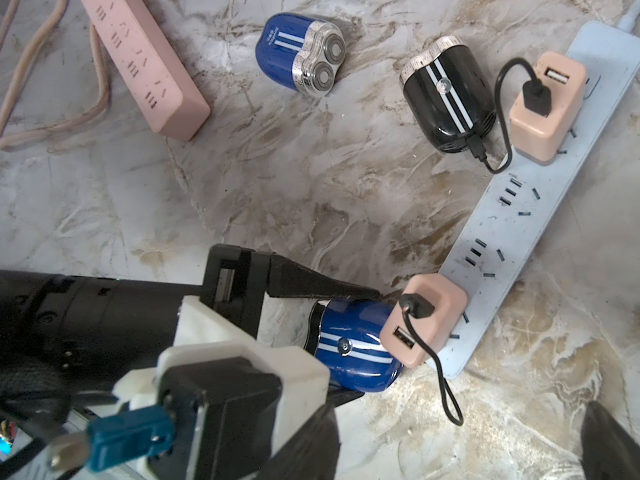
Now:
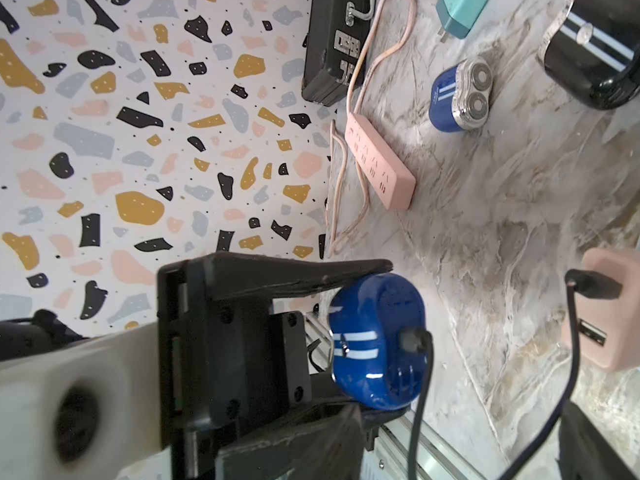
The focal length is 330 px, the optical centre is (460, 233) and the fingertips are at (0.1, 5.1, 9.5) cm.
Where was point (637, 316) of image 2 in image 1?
[439, 329]
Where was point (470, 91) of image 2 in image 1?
[319, 58]
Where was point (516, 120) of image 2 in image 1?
[360, 112]
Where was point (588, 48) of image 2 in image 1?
[443, 99]
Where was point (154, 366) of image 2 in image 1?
out of view
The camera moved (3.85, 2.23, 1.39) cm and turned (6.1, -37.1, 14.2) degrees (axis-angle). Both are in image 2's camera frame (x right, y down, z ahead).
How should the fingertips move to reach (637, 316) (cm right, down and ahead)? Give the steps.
Same point in image 1: (439, 329)
Lens distortion: small
Without the rotation = (439, 329) rotated by (-6.1, 37.1, -14.2) degrees = (721, 368)
Disparity in x = 721 - 637 = 84 px
Pixels from centre = 721 - 460 = 261 px
Depth = (focal length * move right - pixels from centre * move ahead) / disparity = (330 * 3.85 - 261 * 1.39) / 84 = (1270.5 - 362.79) / 84 = 907.71 / 84 = 10.8 cm
Right of the camera ~ 5.8 cm
Down from the camera ~ 2.5 cm
From the fingertips = (right, down, depth) - fingertips = (5.8, 2.5, 10.8) - (0.1, 5.1, 9.5) = (5.7, -2.6, 1.3) cm
If I closed now, would that point be between the fingertips? no
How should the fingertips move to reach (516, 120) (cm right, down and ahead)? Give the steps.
Same point in image 1: (360, 112)
Lens distortion: small
Without the rotation = (360, 112) rotated by (-6.1, 37.1, -14.2) degrees = (557, 152)
Disparity in x = 557 - 516 = 41 px
Pixels from centre = 557 - 460 = 97 px
Depth = (focal length * move right - pixels from centre * move ahead) / disparity = (330 * 3.85 - 97 * 1.39) / 41 = (1270.5 - 134.83) / 41 = 1135.67 / 41 = 27.7 cm
Right of the camera ~ 4.8 cm
Down from the camera ~ -8.9 cm
From the fingertips = (right, down, depth) - fingertips = (4.8, -8.9, 27.7) - (0.1, 5.1, 9.5) = (4.7, -14.0, 18.2) cm
If I closed now, would that point be between the fingertips? no
